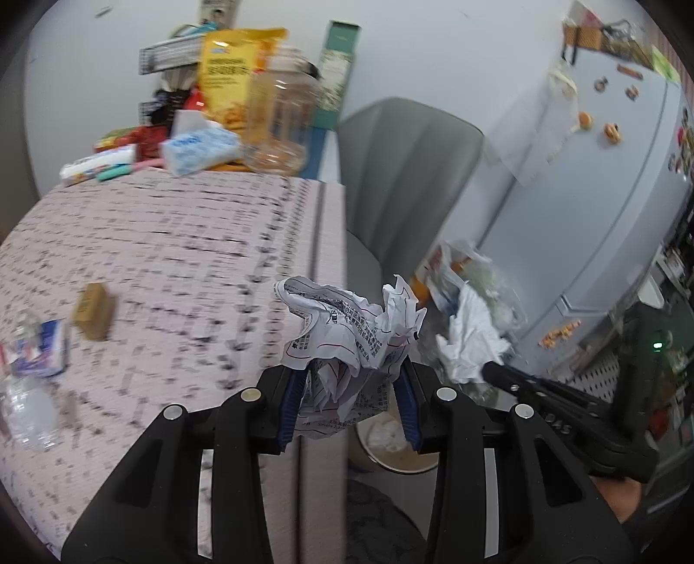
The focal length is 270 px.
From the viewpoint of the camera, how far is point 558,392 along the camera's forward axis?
0.160m

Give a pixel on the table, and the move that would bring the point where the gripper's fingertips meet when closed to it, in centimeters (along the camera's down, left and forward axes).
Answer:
(174, 243), offset (-7.5, 20.3, 13.6)

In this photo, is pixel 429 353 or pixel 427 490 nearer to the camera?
pixel 427 490

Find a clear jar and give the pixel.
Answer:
(282, 113)

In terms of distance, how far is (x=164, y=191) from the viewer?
1.106 ft

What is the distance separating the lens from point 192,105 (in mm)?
468

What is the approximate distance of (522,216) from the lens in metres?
0.849

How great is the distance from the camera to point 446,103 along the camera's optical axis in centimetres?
71.5

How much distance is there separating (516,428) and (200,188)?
452mm

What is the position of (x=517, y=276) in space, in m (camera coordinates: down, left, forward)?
(-0.005, -0.656, 0.873)

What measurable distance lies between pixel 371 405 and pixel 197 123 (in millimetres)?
498

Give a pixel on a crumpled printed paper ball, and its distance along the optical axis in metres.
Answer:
(347, 330), 0.088 metres

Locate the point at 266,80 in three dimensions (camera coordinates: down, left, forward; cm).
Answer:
(-31.0, 12.6, 32.2)

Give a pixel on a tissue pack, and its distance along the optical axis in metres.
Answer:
(200, 148), 0.371 metres

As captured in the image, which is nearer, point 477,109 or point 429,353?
point 477,109

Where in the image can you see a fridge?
(607, 174)

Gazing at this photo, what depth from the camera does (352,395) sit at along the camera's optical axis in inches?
3.69

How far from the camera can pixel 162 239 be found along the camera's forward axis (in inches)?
10.48

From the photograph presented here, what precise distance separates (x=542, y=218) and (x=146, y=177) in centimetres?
112.6

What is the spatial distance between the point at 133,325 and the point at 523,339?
107.0 centimetres

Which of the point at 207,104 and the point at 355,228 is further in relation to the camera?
the point at 355,228

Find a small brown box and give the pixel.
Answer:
[93,310]

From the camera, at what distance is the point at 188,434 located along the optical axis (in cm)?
6.1
